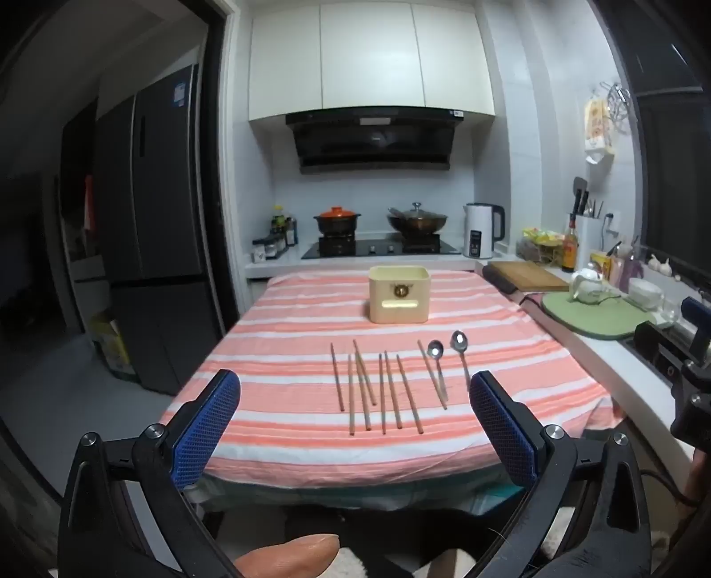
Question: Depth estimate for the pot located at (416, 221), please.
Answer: 126.3 centimeters

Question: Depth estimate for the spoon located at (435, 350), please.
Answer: 56.9 centimeters

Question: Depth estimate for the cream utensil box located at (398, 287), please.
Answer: 69.8 centimeters

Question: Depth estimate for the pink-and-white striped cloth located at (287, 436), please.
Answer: 37.6 centimeters

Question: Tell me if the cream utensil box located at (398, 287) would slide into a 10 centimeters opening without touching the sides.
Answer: no

